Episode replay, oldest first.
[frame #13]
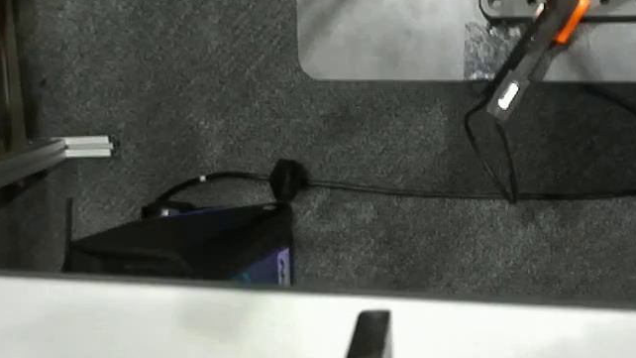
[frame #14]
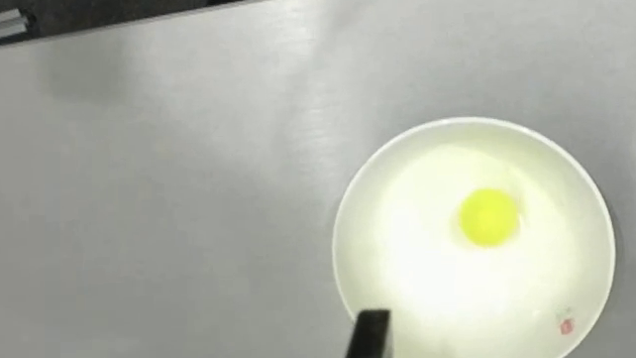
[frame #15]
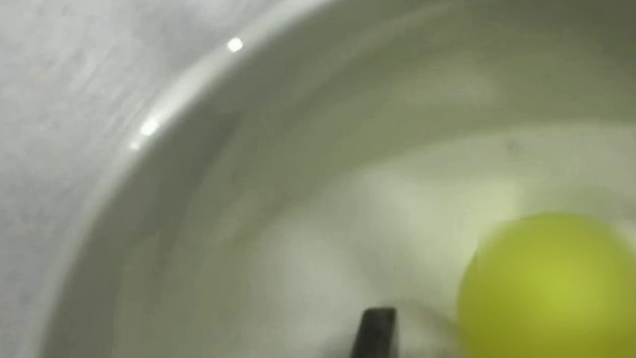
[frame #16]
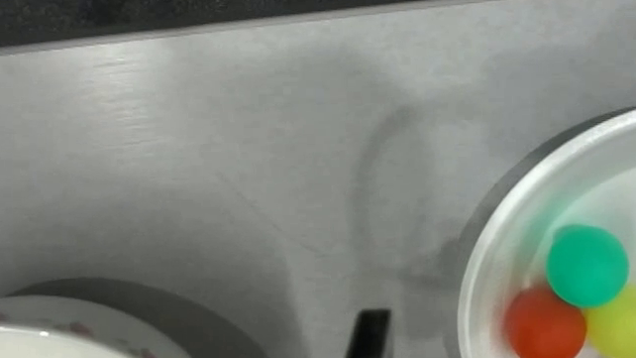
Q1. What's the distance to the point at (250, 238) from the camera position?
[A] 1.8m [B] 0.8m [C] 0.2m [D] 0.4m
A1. [D] 0.4m

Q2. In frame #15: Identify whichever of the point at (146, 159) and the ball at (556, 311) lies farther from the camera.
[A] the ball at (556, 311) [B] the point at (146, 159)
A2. [A] the ball at (556, 311)

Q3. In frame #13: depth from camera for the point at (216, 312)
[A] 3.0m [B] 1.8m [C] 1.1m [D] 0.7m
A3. [D] 0.7m

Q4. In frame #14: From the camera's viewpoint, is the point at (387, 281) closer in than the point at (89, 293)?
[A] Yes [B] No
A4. [A] Yes

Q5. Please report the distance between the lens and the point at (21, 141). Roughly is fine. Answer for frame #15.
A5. 0.2m

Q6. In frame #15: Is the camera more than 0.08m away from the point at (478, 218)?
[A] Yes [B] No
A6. [A] Yes

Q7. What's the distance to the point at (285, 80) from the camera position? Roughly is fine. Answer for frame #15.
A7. 0.1m

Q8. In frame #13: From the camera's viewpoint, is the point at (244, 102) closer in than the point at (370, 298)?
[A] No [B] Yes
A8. [A] No

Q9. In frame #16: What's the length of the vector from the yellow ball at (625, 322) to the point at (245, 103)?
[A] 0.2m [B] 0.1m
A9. [A] 0.2m

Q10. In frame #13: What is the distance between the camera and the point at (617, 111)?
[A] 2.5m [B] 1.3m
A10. [B] 1.3m

